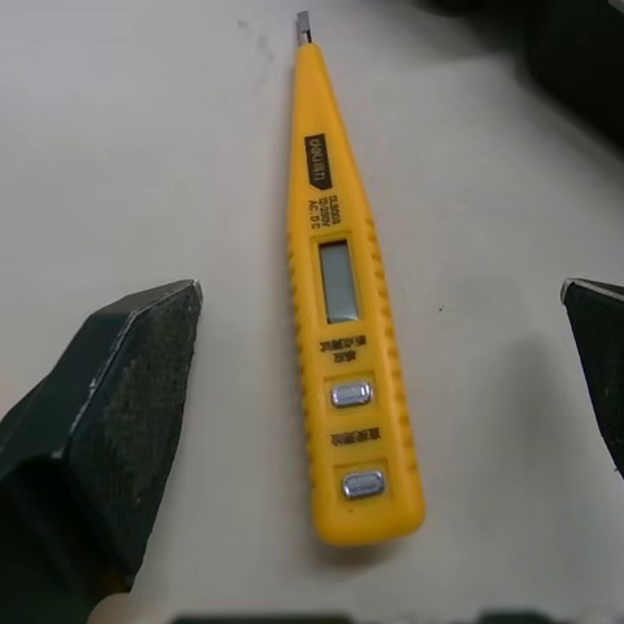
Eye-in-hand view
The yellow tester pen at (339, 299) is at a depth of 10cm.
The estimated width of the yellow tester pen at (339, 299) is 2cm.
